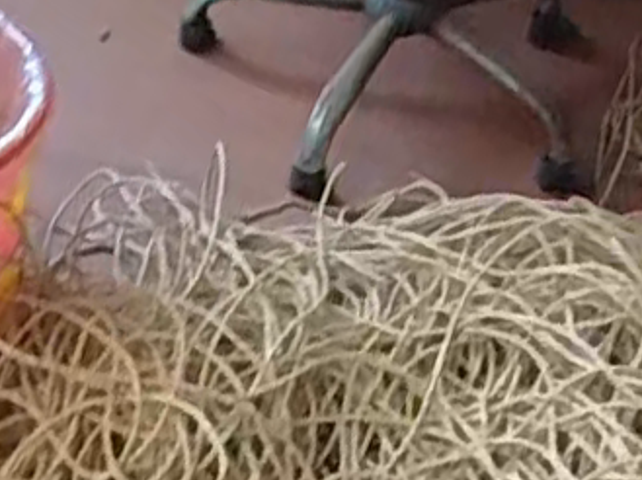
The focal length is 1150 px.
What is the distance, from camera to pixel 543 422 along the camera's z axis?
0.891 meters

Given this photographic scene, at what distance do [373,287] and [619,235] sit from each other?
0.710 ft

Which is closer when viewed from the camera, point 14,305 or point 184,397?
point 184,397

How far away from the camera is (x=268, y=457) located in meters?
0.857

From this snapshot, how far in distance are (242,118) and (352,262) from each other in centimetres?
34.1

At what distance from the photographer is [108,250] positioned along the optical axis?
106.5 cm

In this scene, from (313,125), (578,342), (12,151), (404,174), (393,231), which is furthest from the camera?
(404,174)

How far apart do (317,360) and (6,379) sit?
0.254 meters

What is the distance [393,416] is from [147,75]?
595mm

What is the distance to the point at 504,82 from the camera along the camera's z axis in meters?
1.213

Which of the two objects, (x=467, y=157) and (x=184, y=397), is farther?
(x=467, y=157)

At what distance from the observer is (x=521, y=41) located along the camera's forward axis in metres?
1.400

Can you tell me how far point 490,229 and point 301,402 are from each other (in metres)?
0.236

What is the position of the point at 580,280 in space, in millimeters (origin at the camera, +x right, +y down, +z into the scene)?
(205, 31, 915)

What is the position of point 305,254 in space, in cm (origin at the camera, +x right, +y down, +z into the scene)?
(-1.4, 1.3, 102.8)

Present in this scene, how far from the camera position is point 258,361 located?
906mm

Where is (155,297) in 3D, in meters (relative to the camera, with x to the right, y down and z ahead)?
(-0.135, 0.047, 0.931)

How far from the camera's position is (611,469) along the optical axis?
0.816m

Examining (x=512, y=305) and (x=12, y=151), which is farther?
(x=512, y=305)

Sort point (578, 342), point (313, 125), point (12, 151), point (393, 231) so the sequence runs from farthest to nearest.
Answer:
1. point (313, 125)
2. point (393, 231)
3. point (578, 342)
4. point (12, 151)

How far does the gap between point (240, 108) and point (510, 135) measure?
1.014 ft

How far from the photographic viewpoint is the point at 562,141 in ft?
3.984

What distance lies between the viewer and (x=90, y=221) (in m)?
1.051
